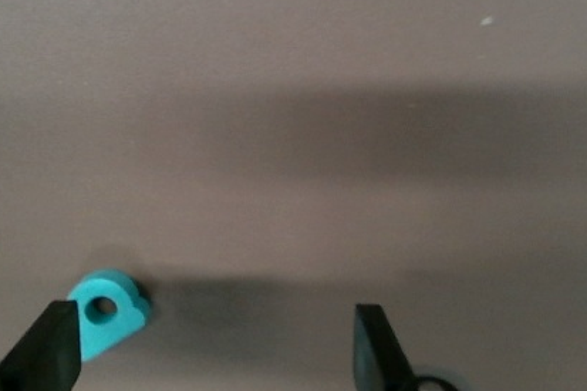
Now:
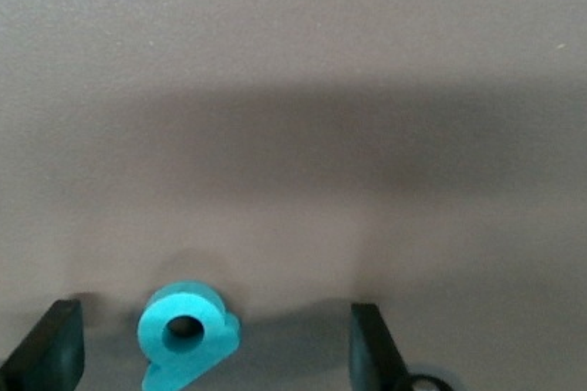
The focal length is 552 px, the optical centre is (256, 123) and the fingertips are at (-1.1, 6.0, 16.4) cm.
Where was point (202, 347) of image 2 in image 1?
[115, 322]
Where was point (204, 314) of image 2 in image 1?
[118, 296]
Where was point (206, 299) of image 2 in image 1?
[120, 285]
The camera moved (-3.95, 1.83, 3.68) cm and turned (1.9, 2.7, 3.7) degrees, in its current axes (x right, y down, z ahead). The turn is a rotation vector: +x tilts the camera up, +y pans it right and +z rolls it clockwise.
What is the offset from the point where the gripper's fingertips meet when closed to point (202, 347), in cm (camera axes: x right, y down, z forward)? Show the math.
In image 1: (115, 322)
Lens distortion: small
Corrected for the turn = (115, 322) rotated by (-1.9, -2.7, -3.7) degrees = (99, 355)
Disparity in x = 99 - 202 = -103 px
Pixels from centre = 99 - 256 = -157 px
Depth = (focal length * move right - pixels from centre * move ahead) / disparity = (552 * (-3.95) - (-157) * 3.68) / (-103) = (-2180.4 - (-577.76)) / (-103) = -1602.64 / (-103) = 15.6 cm
Right of the camera = (x - centre x) * depth / focal length = (202 - 256) * 15.6 / 552 = -1.5 cm
Down from the camera = (y - centre y) * depth / focal length = (347 - 123) * 15.6 / 552 = 6.3 cm
Offset = (right, down, depth) - fingertips = (-1.5, 6.3, 15.6) - (-1.1, 6.0, 16.4) = (-0.4, 0.3, -0.8) cm
If I closed now, would that point be between the fingertips? yes
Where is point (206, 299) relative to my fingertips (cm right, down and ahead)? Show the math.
In image 1: (120, 285)
Lens distortion: small
Corrected for the turn = (120, 285) rotated by (-1.9, -2.7, -3.7) degrees = (102, 317)
Disparity in x = 102 - 206 = -104 px
Pixels from centre = 102 - 256 = -154 px
Depth = (focal length * move right - pixels from centre * move ahead) / disparity = (552 * (-3.95) - (-154) * 3.68) / (-104) = (-2180.4 - (-566.72)) / (-104) = -1613.68 / (-104) = 15.5 cm
Right of the camera = (x - centre x) * depth / focal length = (206 - 256) * 15.5 / 552 = -1.4 cm
Down from the camera = (y - centre y) * depth / focal length = (299 - 123) * 15.5 / 552 = 4.9 cm
Offset = (right, down, depth) - fingertips = (-1.4, 4.9, 15.5) - (-1.1, 6.0, 16.4) = (-0.3, -1.1, -0.9) cm
If I closed now, would that point be between the fingertips? maybe
